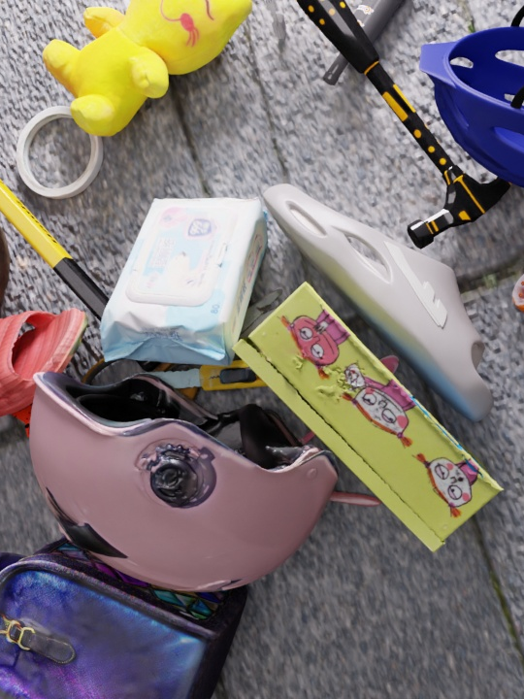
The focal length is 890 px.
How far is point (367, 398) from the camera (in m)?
0.687
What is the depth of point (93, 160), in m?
0.897
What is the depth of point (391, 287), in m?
0.713
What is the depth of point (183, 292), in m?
0.750
